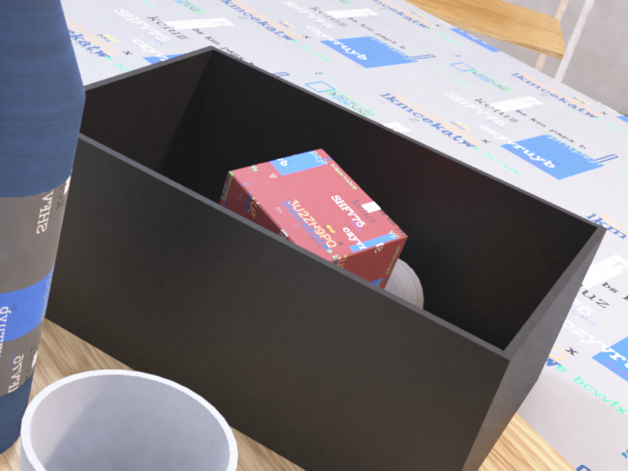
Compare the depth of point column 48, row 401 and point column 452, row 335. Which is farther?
Point column 452, row 335
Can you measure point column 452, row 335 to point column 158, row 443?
Approx. 152 millimeters
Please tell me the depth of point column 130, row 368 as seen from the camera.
Approx. 624 millimeters
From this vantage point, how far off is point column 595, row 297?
Approx. 865 millimeters
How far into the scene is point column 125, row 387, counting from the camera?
Approx. 446 millimeters
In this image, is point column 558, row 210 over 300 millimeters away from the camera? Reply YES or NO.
YES
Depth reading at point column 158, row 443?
Approx. 455 millimeters
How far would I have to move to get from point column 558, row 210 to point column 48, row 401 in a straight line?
Approx. 375 millimeters
